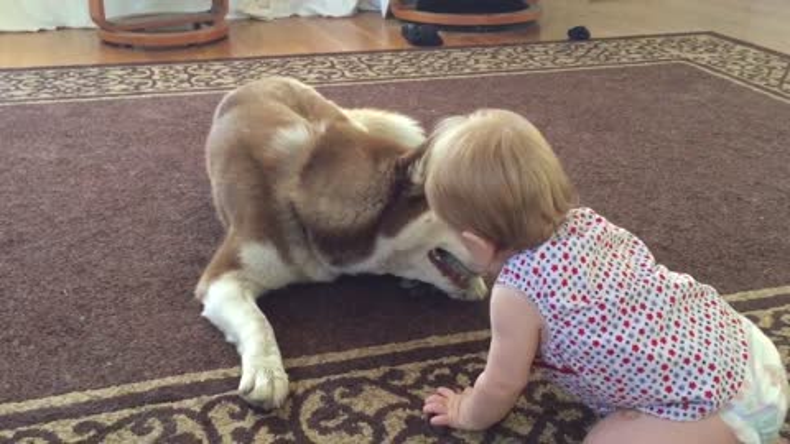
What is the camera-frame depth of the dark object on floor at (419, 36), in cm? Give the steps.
Opposite edges: (401, 34), (442, 38)
Real span parallel to the image plane ≈ 18.4 cm
Apparent span = √((442 − 401)² + (38 − 34)²) = 41 px
Focal length ≈ 750 px
Depth = focal length × real span ÷ apparent span = 750 × 18.4 ÷ 41 = 336.6 cm
